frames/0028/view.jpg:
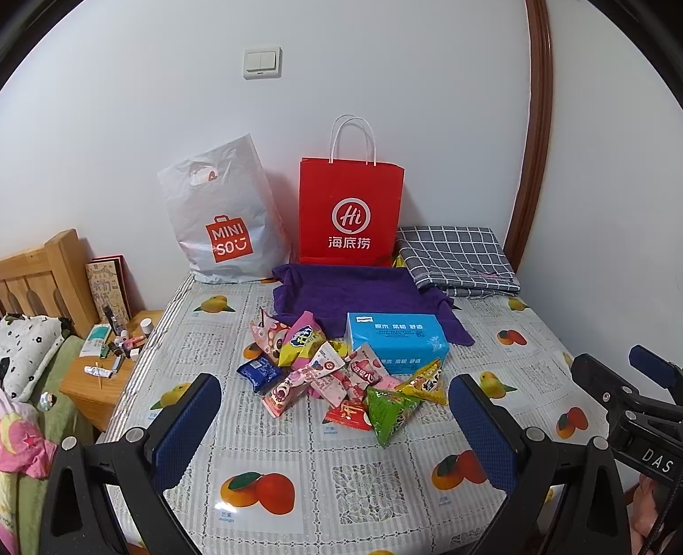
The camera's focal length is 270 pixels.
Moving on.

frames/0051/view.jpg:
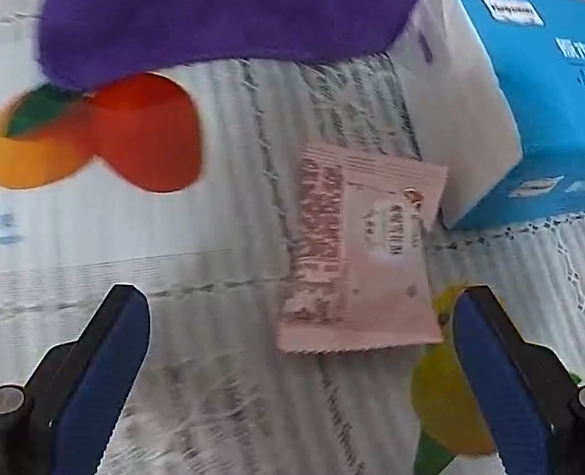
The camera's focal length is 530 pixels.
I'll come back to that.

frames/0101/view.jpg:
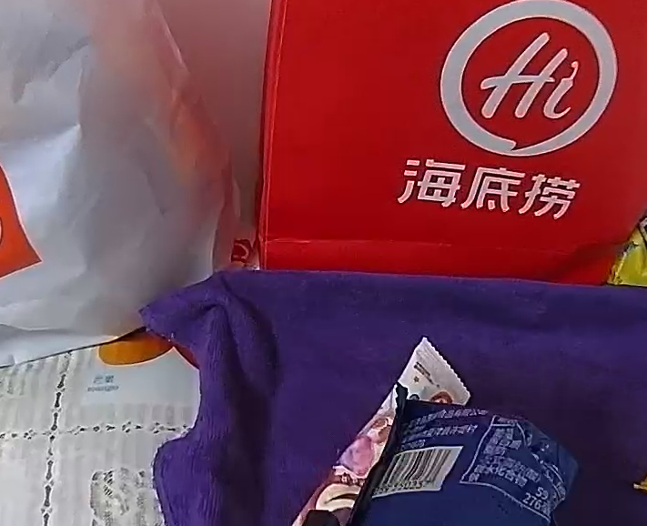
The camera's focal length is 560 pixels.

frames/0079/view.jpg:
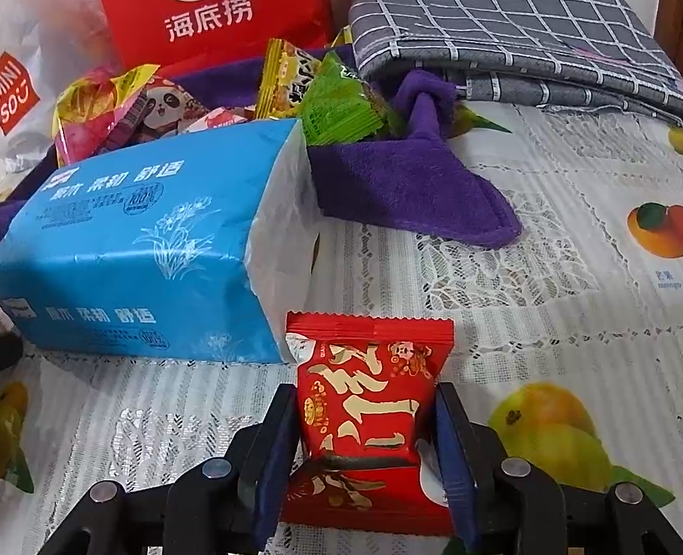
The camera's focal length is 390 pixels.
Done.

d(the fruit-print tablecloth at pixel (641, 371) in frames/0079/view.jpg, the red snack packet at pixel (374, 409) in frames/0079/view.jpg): 11 centimeters
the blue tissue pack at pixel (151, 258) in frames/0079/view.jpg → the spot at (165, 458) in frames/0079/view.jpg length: 7 centimeters
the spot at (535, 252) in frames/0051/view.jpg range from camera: 21 centimeters
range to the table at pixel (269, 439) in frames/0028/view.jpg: 29 centimeters
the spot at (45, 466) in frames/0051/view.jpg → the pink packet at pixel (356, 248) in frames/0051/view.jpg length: 13 centimeters
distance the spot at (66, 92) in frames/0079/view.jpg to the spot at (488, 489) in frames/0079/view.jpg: 32 centimeters
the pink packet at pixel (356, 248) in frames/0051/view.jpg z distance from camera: 18 centimeters
